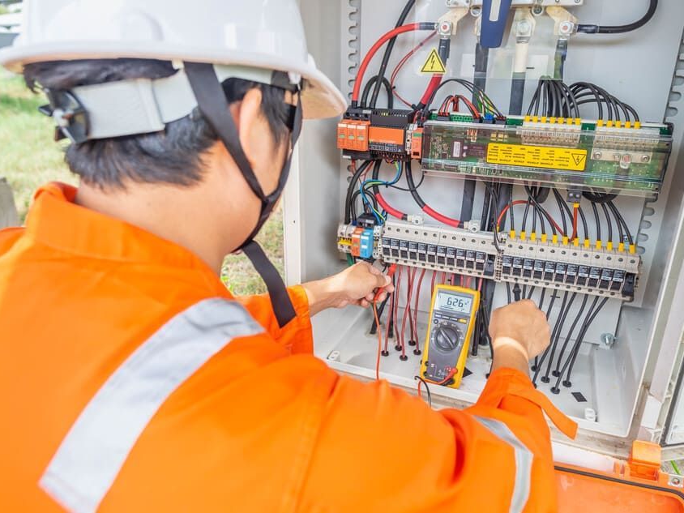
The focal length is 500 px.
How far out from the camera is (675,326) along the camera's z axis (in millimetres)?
1002

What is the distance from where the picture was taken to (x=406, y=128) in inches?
53.2

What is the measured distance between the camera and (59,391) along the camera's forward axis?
504 millimetres

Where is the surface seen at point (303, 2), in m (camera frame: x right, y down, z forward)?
(-0.10, -0.65, 1.28)

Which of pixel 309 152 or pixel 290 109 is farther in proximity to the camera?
pixel 309 152

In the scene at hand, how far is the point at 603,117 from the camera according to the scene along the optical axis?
51.8 inches

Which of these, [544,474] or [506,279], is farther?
[506,279]

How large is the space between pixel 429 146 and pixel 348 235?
0.37 metres

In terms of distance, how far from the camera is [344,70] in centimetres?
156

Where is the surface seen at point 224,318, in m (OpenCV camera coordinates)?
(-0.14, 0.07, 0.58)

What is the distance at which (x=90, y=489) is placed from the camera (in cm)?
49

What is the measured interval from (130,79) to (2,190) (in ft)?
8.26

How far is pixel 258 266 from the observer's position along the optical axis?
1.01 metres

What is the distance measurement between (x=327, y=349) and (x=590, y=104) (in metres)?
1.02

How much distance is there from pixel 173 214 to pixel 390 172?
1.02 metres

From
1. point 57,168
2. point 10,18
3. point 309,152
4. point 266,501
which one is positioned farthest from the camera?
point 57,168

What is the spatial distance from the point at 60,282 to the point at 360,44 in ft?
4.05

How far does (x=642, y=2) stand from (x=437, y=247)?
31.2 inches

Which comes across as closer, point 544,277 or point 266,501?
point 266,501

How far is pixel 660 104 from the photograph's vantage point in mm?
1247

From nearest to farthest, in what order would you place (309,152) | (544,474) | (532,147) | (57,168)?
(544,474) → (532,147) → (309,152) → (57,168)

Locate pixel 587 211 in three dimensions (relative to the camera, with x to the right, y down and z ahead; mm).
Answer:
(707, -130, 1409)

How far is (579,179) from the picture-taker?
47.5 inches
